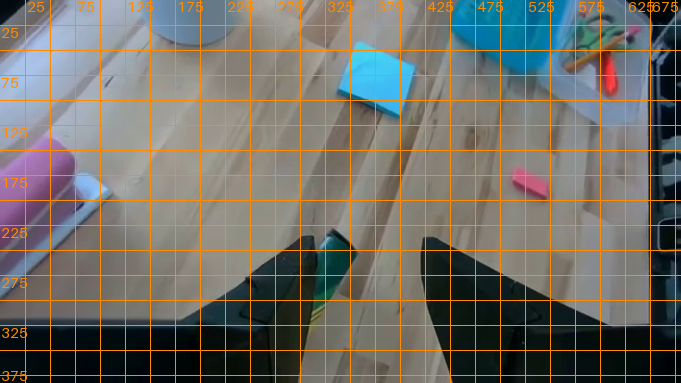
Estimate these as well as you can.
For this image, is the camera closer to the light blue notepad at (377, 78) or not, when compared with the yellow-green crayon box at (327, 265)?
No.
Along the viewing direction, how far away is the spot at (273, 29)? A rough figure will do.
396 mm.
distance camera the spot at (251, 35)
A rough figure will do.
385 mm.
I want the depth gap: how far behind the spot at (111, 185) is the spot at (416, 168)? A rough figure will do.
81 mm.
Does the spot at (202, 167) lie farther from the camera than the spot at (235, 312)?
Yes.
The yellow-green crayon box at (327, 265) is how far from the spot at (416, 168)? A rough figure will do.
182 mm.
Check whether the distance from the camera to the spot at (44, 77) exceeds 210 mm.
Yes.
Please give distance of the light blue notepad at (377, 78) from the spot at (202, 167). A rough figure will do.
216 mm.
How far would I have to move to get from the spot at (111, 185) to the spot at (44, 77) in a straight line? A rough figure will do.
125 mm.
